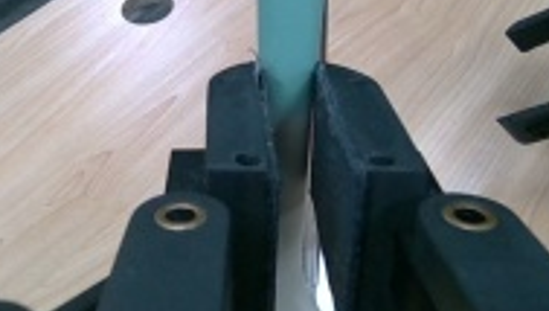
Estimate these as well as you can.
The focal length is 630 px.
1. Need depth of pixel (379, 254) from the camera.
8.2 cm
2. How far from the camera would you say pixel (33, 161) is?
47.3 cm
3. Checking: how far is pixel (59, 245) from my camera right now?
43.0 cm
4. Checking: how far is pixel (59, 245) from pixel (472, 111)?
31.7 cm
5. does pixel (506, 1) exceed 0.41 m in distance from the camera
yes
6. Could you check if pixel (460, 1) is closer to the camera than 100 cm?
yes
